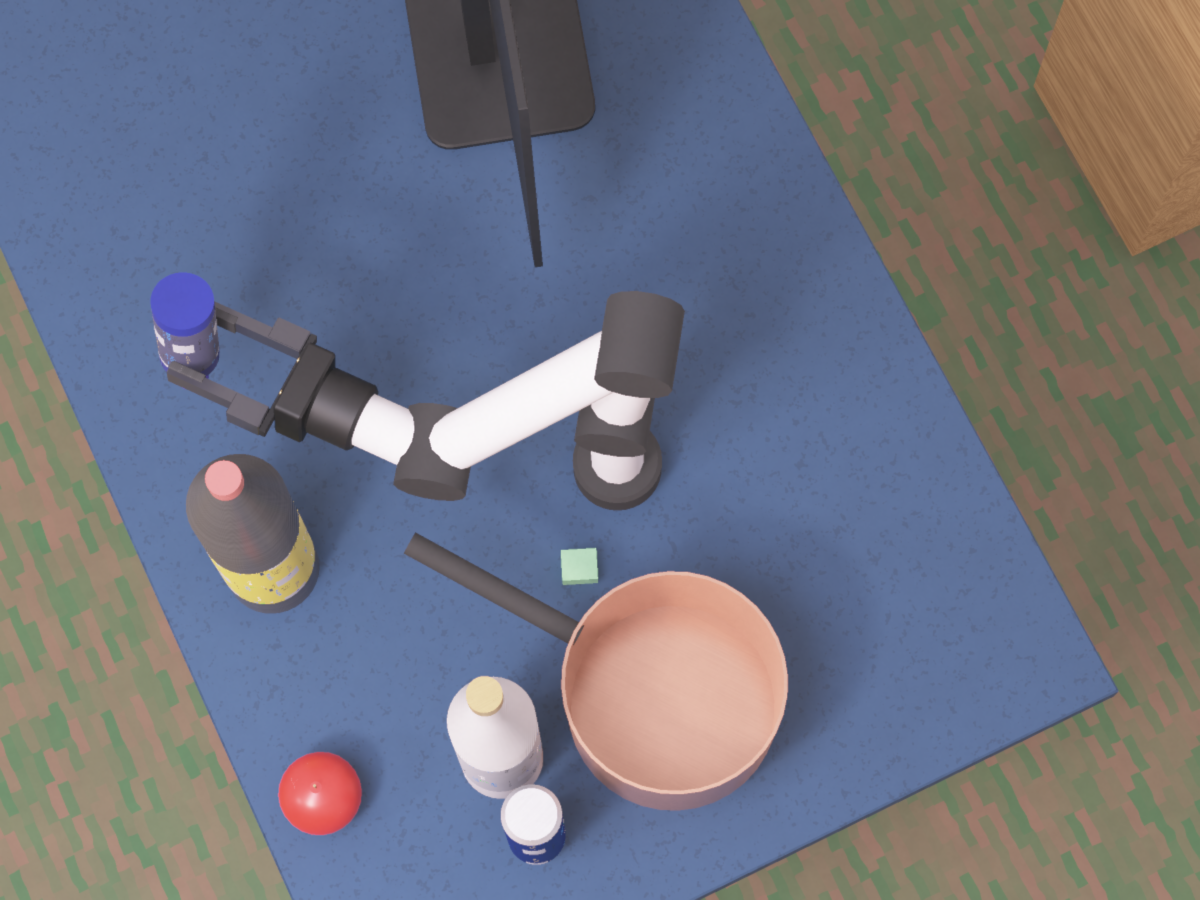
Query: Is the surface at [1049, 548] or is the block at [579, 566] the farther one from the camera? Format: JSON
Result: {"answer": "surface at [1049, 548]"}
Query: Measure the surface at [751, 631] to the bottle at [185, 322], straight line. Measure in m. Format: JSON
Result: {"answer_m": 0.59}
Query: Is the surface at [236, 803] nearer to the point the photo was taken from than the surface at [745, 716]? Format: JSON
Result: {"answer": false}
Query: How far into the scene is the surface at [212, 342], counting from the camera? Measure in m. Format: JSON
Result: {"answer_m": 2.28}
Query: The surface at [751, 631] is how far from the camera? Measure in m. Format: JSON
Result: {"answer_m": 2.40}
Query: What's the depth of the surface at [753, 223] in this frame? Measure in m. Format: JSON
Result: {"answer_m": 2.56}
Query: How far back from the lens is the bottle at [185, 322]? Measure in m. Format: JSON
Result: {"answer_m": 2.23}
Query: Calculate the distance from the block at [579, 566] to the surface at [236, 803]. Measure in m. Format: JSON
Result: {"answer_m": 1.06}
